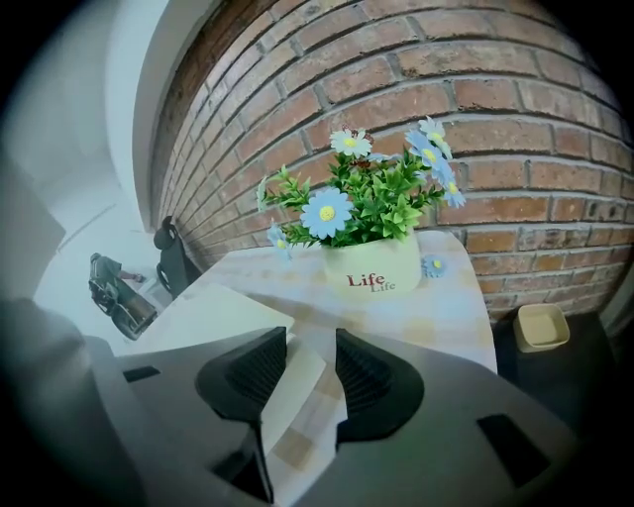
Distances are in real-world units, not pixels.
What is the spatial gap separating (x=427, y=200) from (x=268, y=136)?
30.8 cm

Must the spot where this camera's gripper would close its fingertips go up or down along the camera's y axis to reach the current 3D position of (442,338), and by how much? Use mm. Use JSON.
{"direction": "down", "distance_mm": 26}

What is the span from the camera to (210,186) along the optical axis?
1.403 ft

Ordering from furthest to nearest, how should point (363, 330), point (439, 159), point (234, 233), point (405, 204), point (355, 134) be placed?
point (234, 233)
point (363, 330)
point (355, 134)
point (405, 204)
point (439, 159)

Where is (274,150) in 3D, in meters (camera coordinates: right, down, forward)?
(-0.084, -0.214, 0.268)

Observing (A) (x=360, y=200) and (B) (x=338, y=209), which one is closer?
(B) (x=338, y=209)

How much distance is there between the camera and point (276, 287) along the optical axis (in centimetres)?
27.8

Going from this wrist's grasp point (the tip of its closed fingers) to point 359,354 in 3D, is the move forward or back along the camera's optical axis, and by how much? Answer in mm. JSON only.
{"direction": "back", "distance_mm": 36}

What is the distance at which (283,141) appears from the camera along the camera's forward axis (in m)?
0.250

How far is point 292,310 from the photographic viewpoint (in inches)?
8.47

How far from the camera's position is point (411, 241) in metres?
0.138

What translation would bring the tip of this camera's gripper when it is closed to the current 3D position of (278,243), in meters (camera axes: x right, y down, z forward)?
(-0.028, -0.063, 0.034)

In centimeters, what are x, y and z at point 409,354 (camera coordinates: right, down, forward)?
(8.6, 9.2, 10.9)

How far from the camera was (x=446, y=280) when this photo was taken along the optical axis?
0.480 ft

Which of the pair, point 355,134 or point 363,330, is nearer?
point 355,134

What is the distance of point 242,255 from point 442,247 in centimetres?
56.7

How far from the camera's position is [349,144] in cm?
11.1

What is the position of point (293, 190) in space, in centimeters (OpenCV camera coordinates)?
(-1.8, -5.3, 12.0)

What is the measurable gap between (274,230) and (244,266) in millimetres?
340

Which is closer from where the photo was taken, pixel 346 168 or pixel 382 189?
pixel 382 189

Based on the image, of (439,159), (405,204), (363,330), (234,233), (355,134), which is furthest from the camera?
(234,233)

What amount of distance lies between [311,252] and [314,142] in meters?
0.223

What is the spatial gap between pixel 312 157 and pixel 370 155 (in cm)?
17.3

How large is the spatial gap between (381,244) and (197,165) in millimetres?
614

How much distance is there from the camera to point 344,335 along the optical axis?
0.093 meters

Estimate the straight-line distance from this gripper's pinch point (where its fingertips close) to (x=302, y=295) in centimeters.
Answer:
12.8

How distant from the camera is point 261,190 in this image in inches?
5.17
